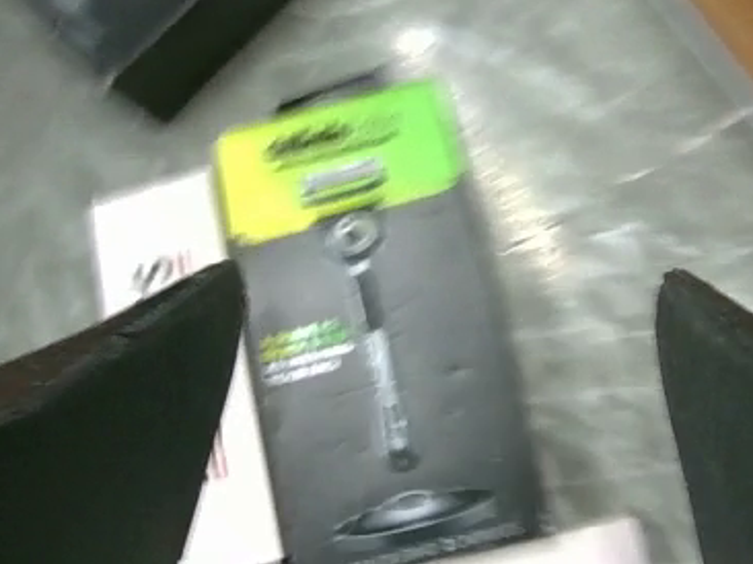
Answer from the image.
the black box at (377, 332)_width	0.100 m
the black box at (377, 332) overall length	0.181 m
